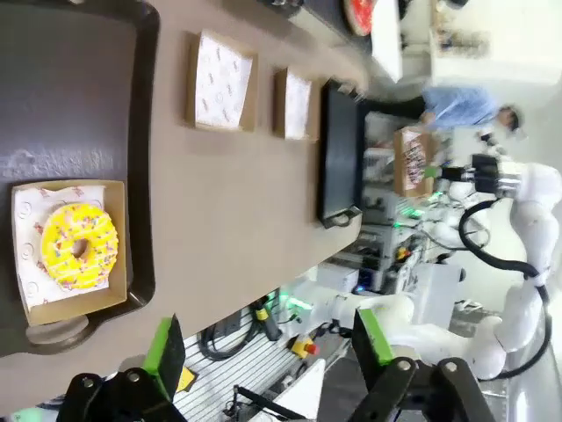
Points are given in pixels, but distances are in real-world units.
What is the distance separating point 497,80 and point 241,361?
4.04 meters

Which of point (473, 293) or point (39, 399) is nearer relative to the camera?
point (39, 399)

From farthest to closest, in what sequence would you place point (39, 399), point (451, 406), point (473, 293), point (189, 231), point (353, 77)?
point (473, 293) > point (353, 77) > point (189, 231) > point (39, 399) > point (451, 406)

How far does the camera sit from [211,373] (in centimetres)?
76.9

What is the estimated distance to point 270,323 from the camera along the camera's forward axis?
0.92m

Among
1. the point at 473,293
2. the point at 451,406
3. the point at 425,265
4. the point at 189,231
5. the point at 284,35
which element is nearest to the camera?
the point at 451,406

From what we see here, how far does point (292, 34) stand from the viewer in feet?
2.08

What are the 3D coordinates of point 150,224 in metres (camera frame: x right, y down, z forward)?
(-0.156, 0.009, 0.377)

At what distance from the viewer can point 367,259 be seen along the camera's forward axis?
2.71 meters

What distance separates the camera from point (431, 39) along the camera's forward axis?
2845mm

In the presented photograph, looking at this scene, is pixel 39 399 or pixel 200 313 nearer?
pixel 39 399

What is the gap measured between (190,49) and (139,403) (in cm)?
46.8

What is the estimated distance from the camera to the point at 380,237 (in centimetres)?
256.8

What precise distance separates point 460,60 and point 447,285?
2720 millimetres

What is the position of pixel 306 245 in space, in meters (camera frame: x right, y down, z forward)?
(0.081, 0.073, 0.815)

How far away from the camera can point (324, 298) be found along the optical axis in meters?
1.00

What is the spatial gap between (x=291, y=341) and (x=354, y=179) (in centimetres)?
62.9

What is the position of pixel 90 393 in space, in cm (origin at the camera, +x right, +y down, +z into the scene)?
(-5.5, 5.3, 7.4)

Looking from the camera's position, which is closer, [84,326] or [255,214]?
[84,326]

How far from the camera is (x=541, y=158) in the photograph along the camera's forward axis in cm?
307.1

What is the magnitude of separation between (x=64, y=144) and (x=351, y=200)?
0.85m

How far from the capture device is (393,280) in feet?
9.28

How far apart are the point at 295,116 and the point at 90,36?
1.533 ft
